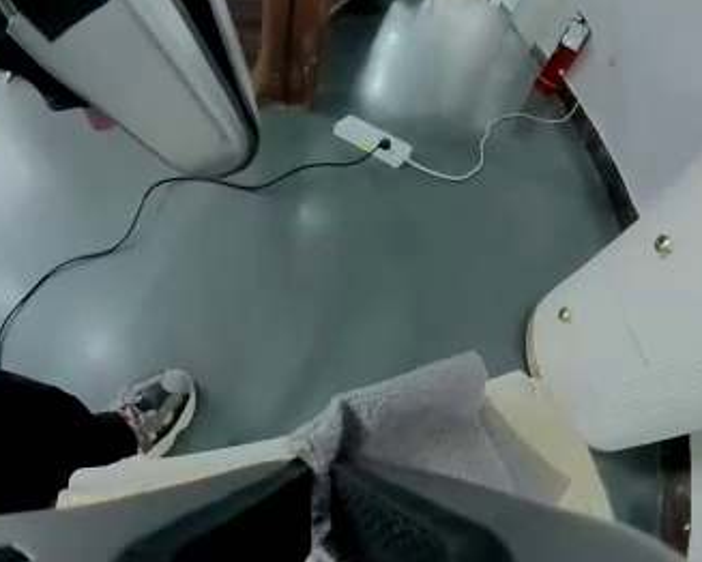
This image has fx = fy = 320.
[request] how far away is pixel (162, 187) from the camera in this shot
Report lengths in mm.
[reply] 688 mm
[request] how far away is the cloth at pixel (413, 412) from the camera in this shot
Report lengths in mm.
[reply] 126 mm
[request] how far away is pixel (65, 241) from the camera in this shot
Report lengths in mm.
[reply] 558 mm
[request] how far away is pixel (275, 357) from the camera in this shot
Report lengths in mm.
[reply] 556 mm
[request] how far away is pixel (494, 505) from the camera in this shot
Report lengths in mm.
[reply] 64 mm
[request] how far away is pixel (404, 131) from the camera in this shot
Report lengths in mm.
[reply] 1016 mm
